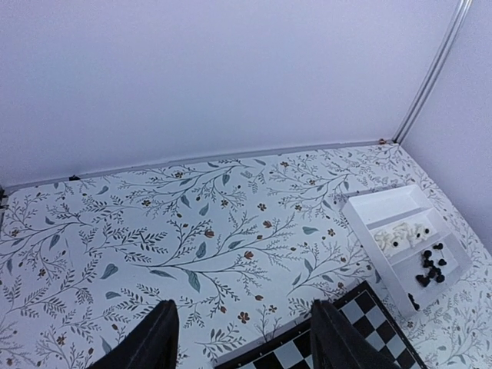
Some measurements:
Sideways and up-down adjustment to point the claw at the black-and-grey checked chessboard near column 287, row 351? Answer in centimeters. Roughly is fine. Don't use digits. right by six centimetres / down by twenty-four centimetres
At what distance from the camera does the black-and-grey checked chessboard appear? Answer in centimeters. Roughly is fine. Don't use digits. twenty-nine centimetres
